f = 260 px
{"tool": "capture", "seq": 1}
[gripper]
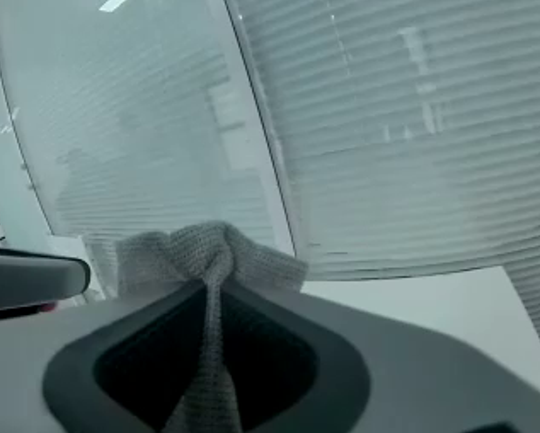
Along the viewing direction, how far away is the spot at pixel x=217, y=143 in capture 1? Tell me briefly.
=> Roughly 47.9 cm from the viewpoint.
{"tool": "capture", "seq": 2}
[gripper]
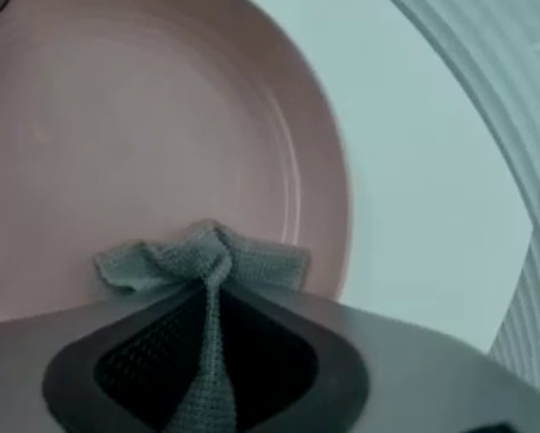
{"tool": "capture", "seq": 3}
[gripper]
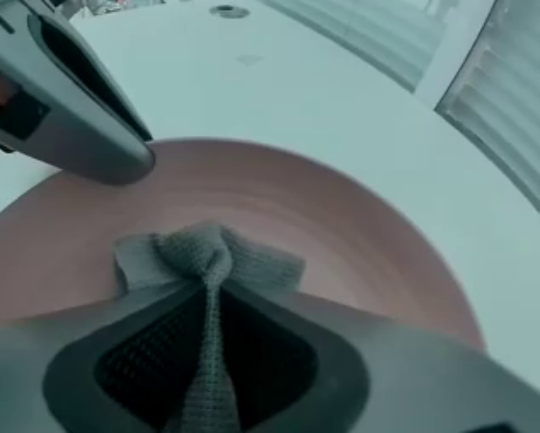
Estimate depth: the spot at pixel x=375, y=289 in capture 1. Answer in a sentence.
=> It's about 44.9 cm away.
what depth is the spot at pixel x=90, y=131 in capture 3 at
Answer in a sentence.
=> It's roughly 7.9 cm from the lens.
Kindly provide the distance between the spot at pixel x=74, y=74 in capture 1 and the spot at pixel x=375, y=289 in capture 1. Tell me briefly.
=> Close to 85.9 cm.
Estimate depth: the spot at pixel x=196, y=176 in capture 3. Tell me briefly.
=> 13.8 cm.
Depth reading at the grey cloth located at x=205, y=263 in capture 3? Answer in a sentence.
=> It's about 11.9 cm away.
